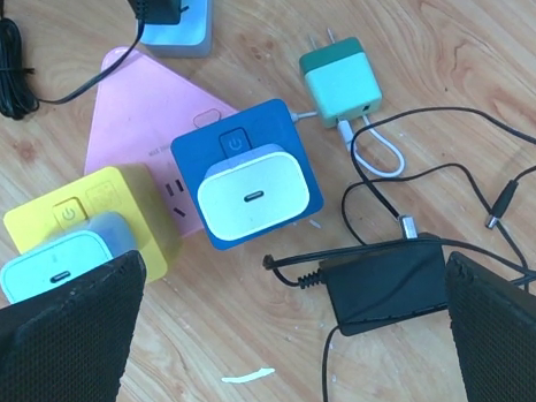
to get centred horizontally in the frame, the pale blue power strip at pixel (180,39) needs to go right.
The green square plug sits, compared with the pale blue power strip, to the right in the photo.
